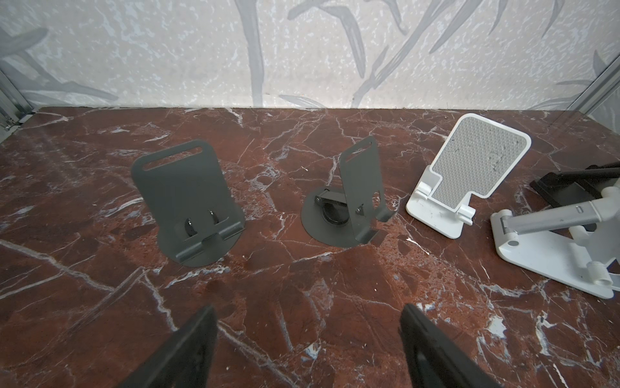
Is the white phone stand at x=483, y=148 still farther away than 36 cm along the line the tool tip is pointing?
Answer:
No
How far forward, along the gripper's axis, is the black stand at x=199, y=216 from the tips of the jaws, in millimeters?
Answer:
95 mm
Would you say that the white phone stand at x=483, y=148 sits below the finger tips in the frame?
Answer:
No
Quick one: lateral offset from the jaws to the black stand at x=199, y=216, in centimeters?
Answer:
9.4 cm left
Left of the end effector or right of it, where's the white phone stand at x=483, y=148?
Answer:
Right
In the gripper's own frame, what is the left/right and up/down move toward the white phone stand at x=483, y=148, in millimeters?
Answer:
180 mm right; 25 mm up
